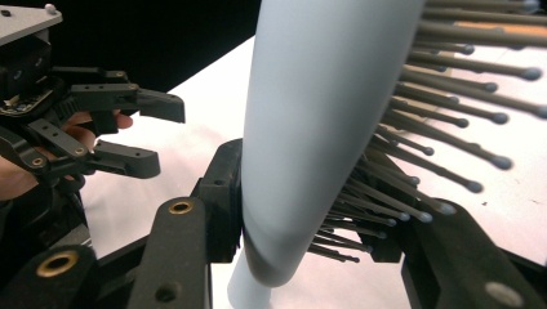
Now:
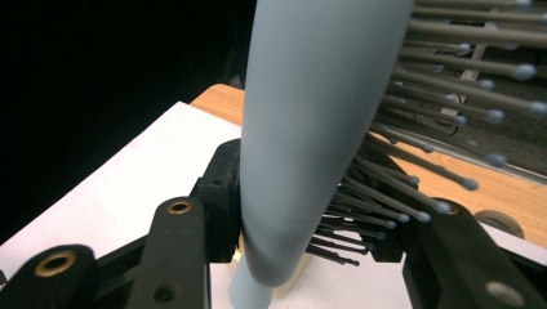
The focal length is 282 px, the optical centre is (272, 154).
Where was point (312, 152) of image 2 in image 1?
moved
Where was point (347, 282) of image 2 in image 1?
[488, 127]
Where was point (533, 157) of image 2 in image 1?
out of view
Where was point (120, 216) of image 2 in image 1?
[237, 88]
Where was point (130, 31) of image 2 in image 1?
out of view
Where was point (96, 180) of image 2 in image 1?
[215, 67]
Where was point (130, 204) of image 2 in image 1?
[246, 79]
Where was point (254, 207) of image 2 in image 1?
moved
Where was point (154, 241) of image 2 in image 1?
on the gripper
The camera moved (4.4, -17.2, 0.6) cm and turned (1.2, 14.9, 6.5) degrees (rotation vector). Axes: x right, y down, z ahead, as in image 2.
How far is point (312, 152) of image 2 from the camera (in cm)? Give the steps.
Same point in image 1: it moved, so can't triangulate
Estimated depth ≈ 5.7 cm
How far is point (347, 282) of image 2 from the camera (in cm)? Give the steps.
Same point in image 1: (488, 127)
Lens distortion: small
Without the rotation = (488, 127) rotated by (-1.2, -14.9, -6.5) degrees = (386, 119)
Parallax in y = 119 - 282 = -163 px
Pixels from centre = 119 - 154 = -35 px
Depth = (focal length · move down - pixels from centre · move ahead) / parallax = (282 · (-17.2) - (-35) · 0.6) / (-163) = (-4850.4 - (-21)) / (-163) = -4829.4 / (-163) = 29.6 cm
